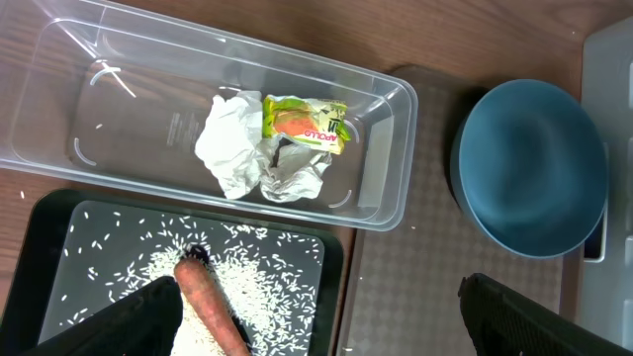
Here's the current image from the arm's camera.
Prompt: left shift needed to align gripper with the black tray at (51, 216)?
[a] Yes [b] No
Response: [a]

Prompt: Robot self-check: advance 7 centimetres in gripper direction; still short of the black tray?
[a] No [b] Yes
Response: [b]

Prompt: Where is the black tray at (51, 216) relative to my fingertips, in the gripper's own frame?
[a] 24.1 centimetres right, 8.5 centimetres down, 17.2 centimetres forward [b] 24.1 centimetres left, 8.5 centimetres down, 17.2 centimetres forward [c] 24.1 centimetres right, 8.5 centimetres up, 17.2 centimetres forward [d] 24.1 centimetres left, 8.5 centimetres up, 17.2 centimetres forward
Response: [b]

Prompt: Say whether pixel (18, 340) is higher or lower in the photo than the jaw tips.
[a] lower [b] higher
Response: [a]

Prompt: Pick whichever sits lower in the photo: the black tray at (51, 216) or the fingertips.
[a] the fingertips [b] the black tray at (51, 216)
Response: [a]

